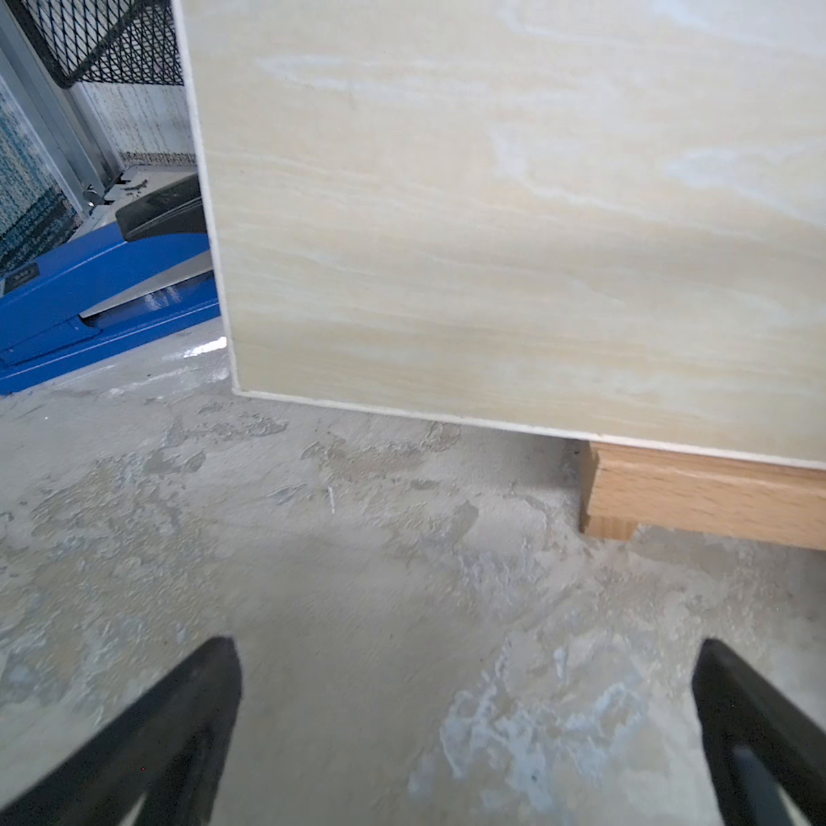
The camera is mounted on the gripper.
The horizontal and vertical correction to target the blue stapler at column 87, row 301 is 0.185 meters to the left and 0.028 meters up.
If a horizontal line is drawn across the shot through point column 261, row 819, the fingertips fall above it.
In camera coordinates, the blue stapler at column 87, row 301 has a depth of 0.224 meters.
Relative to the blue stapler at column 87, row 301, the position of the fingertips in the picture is lower.
